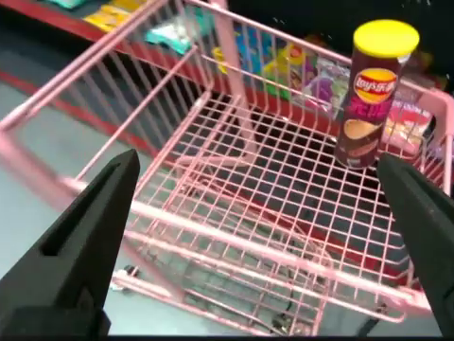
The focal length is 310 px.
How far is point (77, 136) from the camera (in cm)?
125.0
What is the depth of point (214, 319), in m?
0.863
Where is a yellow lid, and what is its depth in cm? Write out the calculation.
Position in the image: (385, 40)
Edge pixels: (353, 38), (419, 38)
Size in the image = 419 − 353 = 66 px
Actual size ≈ 7.2 cm
Depth = focal length × actual size ÷ size in the image = 310 × 7.2 ÷ 66 = 33.8 cm
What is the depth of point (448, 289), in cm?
8.4
